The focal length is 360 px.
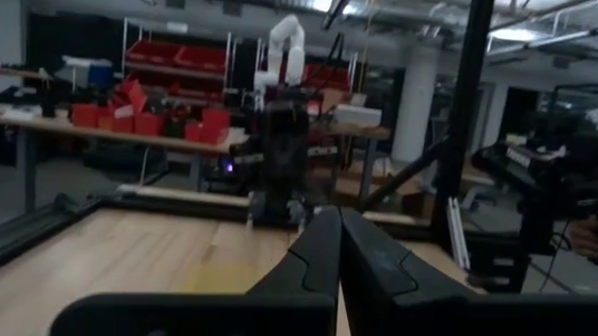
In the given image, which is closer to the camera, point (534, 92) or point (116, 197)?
point (116, 197)

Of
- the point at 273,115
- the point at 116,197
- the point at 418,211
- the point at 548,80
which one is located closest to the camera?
the point at 273,115

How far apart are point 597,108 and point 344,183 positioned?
146.91 inches

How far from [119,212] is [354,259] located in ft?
2.442

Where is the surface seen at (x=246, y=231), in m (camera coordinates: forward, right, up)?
(0.720, -0.104, -0.126)

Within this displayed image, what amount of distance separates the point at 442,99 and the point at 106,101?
4050mm

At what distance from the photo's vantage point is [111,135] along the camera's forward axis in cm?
201.7

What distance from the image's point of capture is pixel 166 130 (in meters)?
2.132

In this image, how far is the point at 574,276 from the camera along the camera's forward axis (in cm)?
274.5

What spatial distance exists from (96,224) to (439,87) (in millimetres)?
4849

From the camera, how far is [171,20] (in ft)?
14.500

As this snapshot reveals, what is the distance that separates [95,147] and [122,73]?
3.749 ft

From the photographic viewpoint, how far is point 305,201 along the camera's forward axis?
809 mm

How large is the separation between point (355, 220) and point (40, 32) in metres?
5.322

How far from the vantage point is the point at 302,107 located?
1.973 ft

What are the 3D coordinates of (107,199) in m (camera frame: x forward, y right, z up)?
(0.744, -0.389, -0.064)

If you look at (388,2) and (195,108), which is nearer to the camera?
(195,108)

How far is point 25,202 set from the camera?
2594 mm

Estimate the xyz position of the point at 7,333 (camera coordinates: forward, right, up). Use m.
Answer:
(0.370, -0.293, -0.166)

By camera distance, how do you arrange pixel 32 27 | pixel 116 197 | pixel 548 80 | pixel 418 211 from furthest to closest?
pixel 548 80 > pixel 32 27 > pixel 418 211 > pixel 116 197

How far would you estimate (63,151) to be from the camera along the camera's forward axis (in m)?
3.676

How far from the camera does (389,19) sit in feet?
15.316
